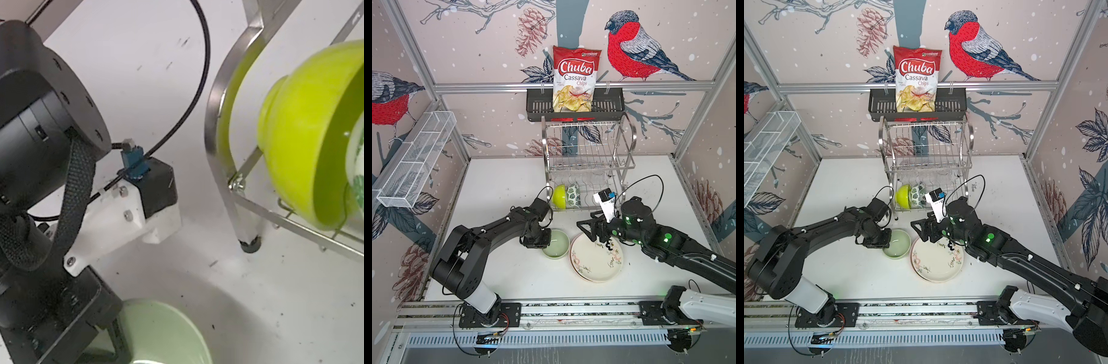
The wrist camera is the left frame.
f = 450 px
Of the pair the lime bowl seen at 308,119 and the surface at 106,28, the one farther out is the surface at 106,28.
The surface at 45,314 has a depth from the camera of 25.6 cm.
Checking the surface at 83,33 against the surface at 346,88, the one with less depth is the surface at 346,88.
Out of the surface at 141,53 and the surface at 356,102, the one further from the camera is the surface at 141,53.
